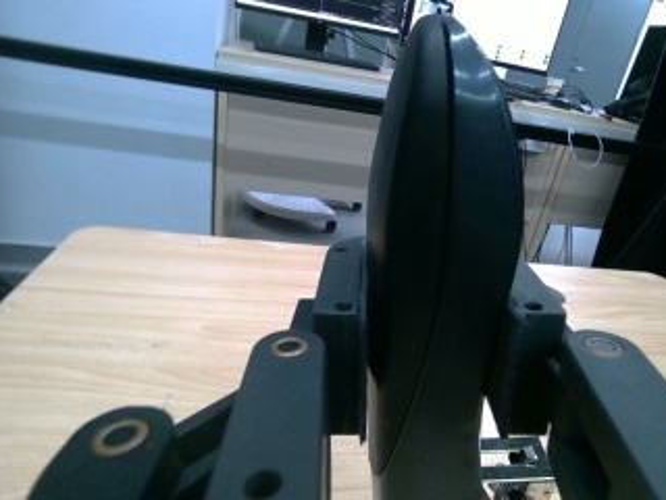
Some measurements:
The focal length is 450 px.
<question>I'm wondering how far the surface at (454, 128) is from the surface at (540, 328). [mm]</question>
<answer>37 mm</answer>
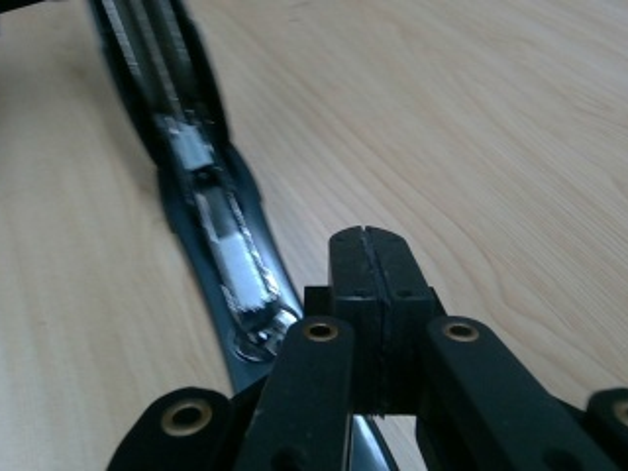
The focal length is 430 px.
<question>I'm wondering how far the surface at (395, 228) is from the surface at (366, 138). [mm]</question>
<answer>72 mm</answer>
